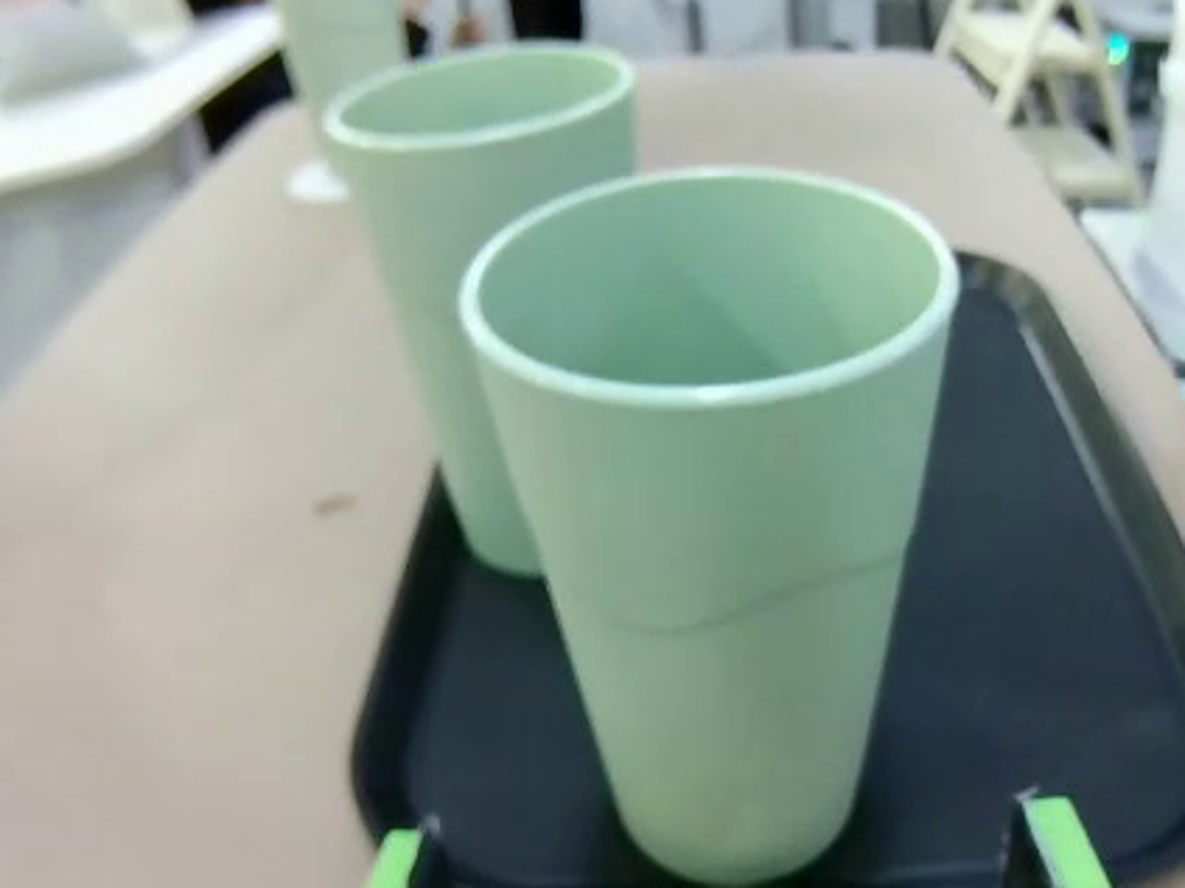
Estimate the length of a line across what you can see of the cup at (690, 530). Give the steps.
Physical span ≈ 7.4 cm
Edges: (546, 576), (928, 455)
Apparent span = √((928 − 546)² + (576 − 455)²) = 401 px
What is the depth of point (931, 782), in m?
0.270
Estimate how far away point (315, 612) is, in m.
0.348
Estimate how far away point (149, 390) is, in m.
0.480
